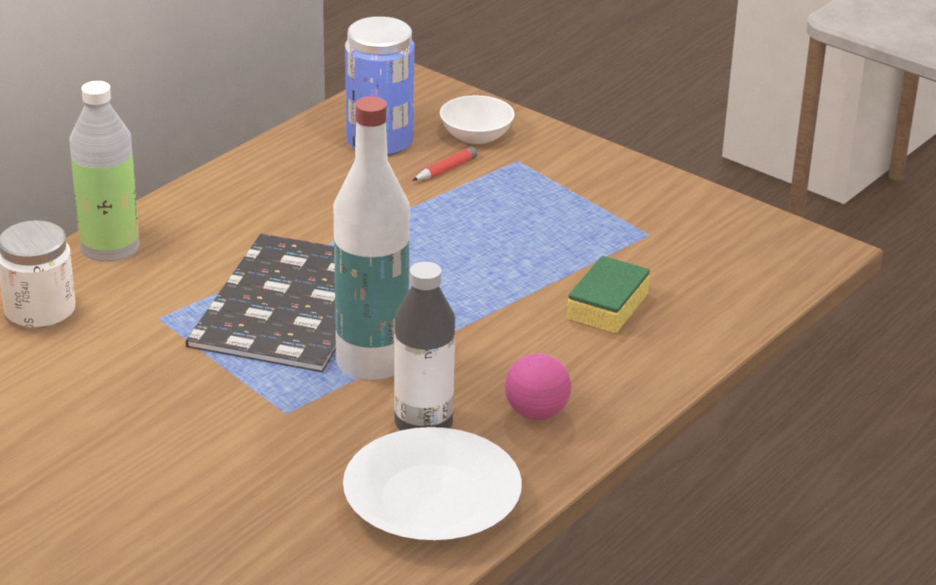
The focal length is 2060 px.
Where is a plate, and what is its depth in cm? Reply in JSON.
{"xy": [432, 483], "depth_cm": 197.5}
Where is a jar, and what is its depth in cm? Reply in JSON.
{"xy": [382, 76], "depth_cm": 243.9}
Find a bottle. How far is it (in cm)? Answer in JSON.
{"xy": [104, 179], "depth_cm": 223.8}
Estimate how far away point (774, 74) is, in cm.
370.8
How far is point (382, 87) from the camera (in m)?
2.45
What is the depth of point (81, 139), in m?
2.22
